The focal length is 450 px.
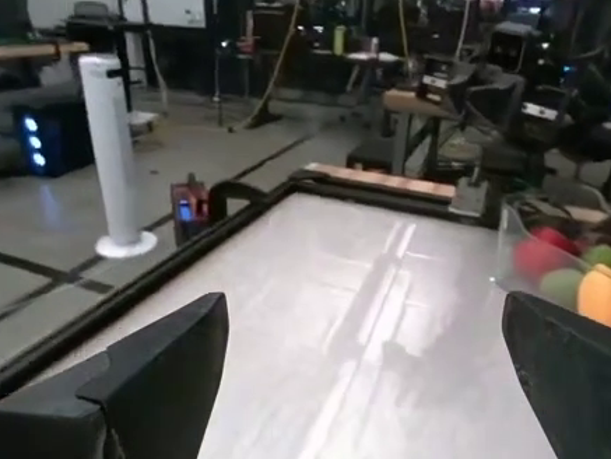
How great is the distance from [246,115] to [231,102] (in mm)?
362

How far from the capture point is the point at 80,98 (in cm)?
346.2

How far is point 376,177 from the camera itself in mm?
937

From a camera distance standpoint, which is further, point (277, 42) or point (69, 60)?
point (277, 42)

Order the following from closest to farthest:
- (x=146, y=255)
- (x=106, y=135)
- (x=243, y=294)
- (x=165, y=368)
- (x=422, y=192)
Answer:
1. (x=165, y=368)
2. (x=243, y=294)
3. (x=422, y=192)
4. (x=106, y=135)
5. (x=146, y=255)

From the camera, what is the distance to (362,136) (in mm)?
4897

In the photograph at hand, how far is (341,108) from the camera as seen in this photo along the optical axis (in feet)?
17.75

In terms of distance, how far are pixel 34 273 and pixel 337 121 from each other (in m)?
3.94

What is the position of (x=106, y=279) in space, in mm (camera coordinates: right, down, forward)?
(-948, 239, 2200)

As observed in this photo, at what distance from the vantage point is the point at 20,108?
3288 millimetres

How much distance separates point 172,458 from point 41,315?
217.3 centimetres

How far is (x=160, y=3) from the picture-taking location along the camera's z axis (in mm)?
5170

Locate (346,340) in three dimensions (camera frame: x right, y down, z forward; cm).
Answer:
(4.3, 11.7, 47.1)

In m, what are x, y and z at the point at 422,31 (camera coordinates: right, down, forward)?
(1.167, -1.956, 4.444)

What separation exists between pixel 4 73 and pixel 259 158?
1965 millimetres

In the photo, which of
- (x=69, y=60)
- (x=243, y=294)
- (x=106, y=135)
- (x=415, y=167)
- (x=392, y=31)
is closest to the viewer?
(x=243, y=294)

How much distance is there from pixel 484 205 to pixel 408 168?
195.5 cm

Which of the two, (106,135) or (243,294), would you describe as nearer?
(243,294)

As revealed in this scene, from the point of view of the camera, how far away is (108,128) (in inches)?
82.87

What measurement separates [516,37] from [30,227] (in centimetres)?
284.7

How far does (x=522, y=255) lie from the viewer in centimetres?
53.7

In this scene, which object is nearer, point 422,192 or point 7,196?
point 422,192

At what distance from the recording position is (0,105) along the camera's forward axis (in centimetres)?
325.3
